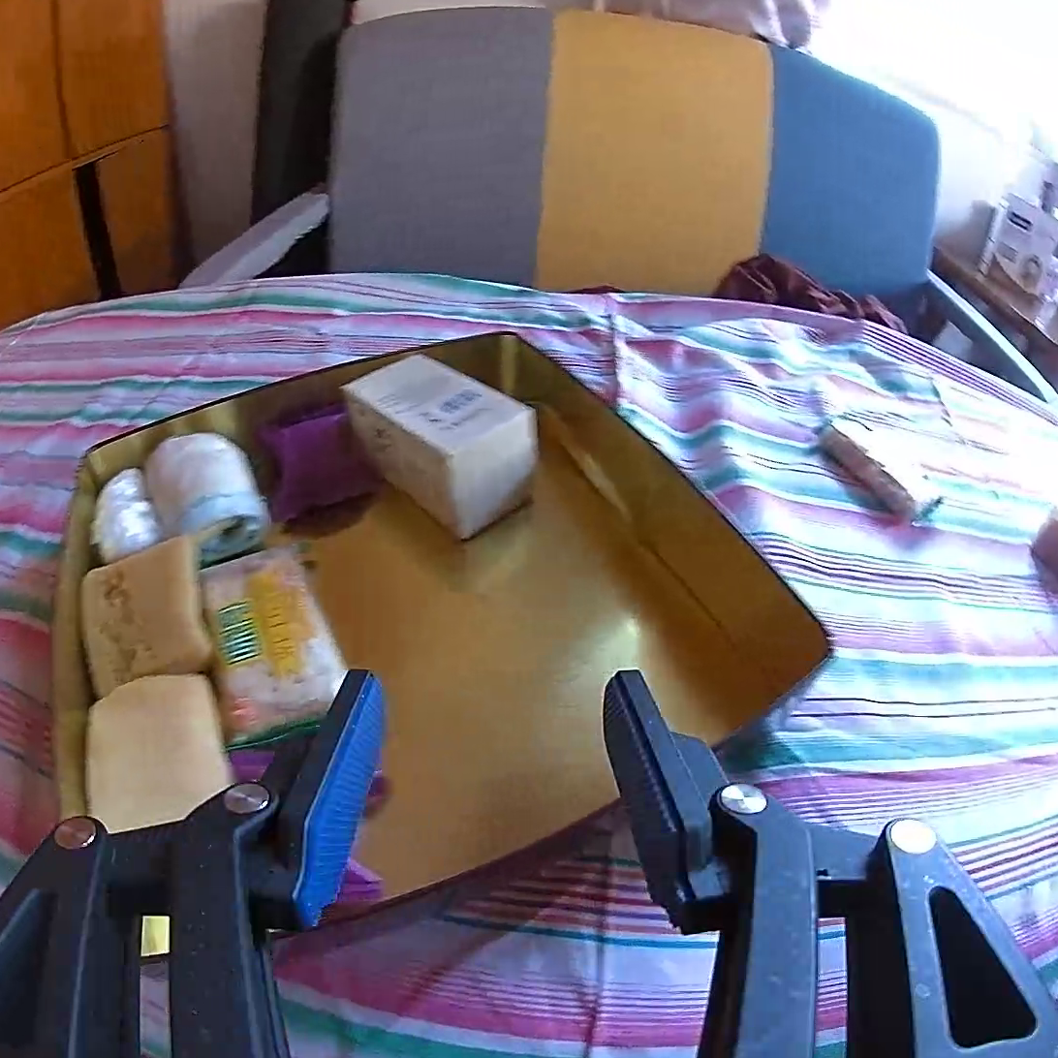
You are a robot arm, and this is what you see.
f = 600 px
Point to a yellow-printed snack packet. Write 'None' for anything that's not in the picture. [274, 635]
Where in the image do you see a gold tray, and how far from the camera (in centimeters)? Write 'None' for anything that's not in the picture. [700, 576], 26.1 centimetres
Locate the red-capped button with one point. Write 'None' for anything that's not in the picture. None
Where in the image do you see a purple pouch, and how far from the camera (in centimeters)? Write 'None' for anything that's not in the picture. [313, 455], 30.7 centimetres
